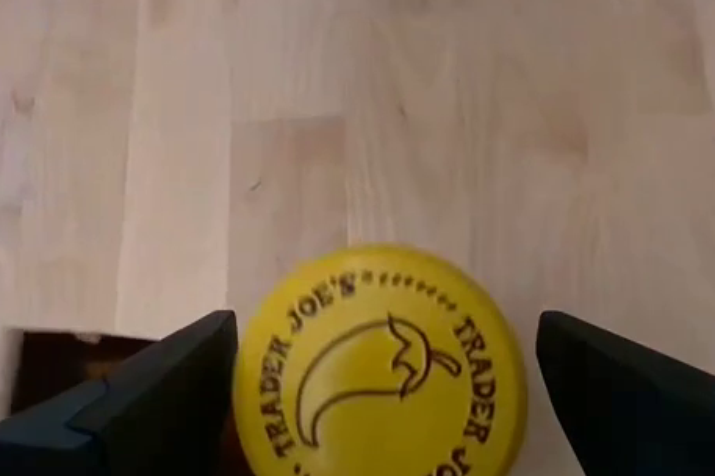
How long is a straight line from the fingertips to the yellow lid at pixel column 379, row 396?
0.032 m

